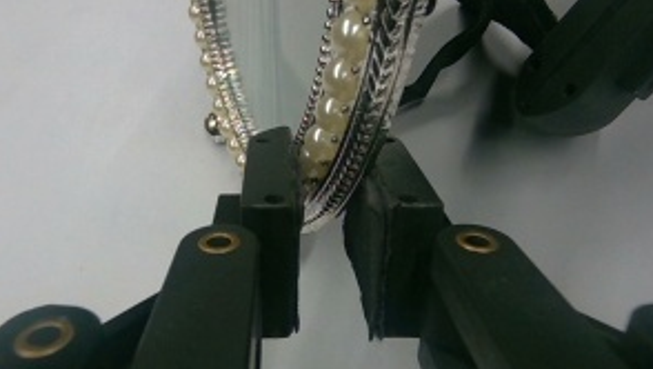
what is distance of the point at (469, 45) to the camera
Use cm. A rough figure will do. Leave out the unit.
17
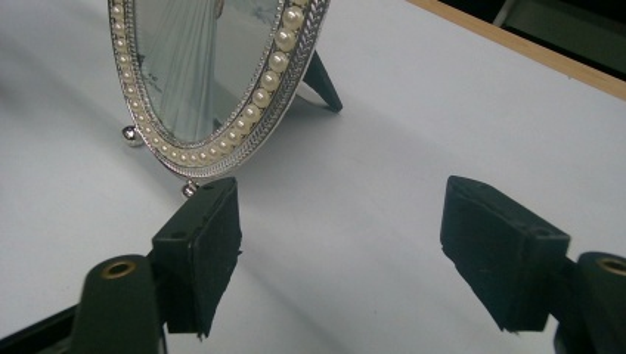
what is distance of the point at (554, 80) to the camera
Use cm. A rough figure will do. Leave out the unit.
32
